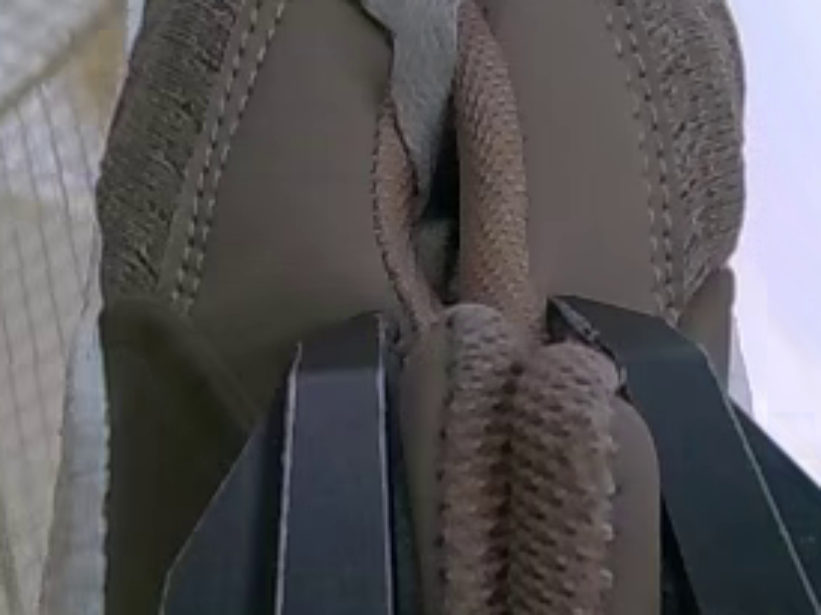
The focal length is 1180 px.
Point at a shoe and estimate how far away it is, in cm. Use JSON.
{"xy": [434, 91], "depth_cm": 10.3}
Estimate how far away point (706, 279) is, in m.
0.11
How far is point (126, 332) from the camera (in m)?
0.10
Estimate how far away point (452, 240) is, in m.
0.10
